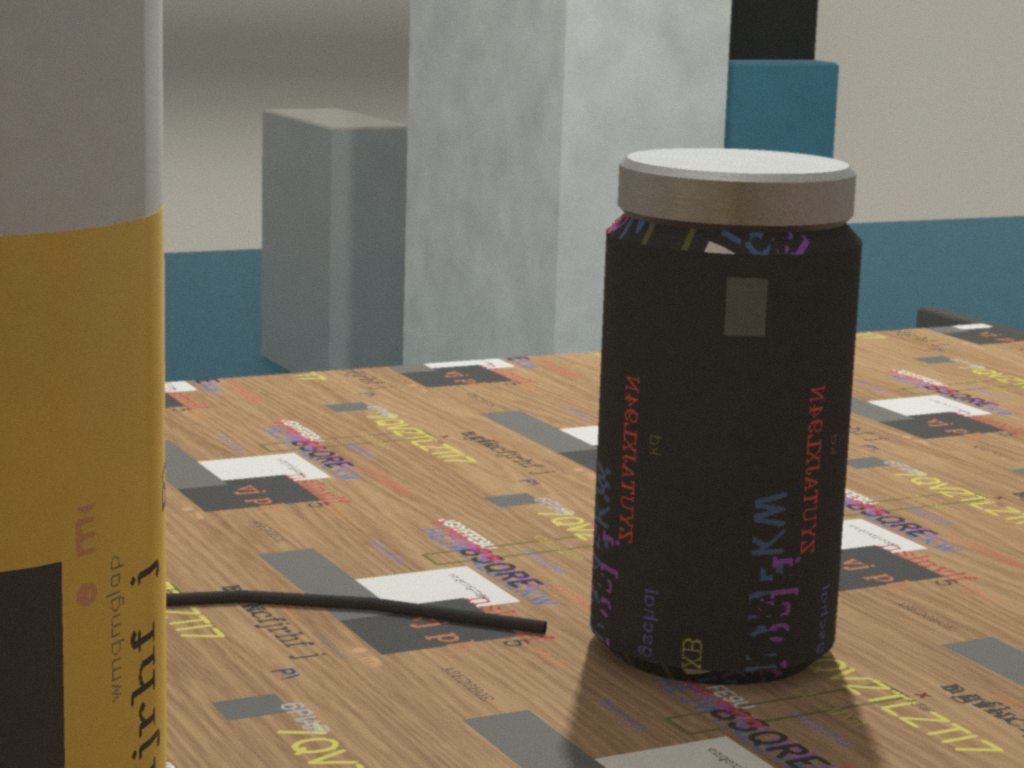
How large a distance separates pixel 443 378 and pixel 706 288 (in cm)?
40.0

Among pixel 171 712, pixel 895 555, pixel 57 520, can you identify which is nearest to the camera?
pixel 57 520

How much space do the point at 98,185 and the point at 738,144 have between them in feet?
8.090

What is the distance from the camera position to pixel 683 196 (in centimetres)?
52.9

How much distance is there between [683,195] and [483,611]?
0.150m

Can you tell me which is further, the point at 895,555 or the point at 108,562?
the point at 895,555

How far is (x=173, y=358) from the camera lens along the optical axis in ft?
13.412

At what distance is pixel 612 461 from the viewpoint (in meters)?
0.557

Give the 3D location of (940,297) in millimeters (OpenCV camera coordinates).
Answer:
(1043, -210, 5062)

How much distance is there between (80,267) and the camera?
0.314 meters

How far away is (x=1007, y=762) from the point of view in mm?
510

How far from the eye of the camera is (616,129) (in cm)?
228.5

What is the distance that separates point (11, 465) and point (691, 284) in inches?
9.91

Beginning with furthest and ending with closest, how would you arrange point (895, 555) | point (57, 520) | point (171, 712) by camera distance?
1. point (895, 555)
2. point (171, 712)
3. point (57, 520)

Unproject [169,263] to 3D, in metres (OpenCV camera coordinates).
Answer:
(-0.856, -0.301, 5.198)

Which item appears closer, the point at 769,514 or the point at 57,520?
the point at 57,520

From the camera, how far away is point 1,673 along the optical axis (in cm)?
31.8

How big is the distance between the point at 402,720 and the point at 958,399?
0.453 m

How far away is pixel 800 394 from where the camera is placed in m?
0.537

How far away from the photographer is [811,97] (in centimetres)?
277.4

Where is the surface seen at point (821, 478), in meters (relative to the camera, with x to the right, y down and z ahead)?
(0.082, 0.025, 0.548)

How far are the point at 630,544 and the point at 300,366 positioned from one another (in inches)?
134.23
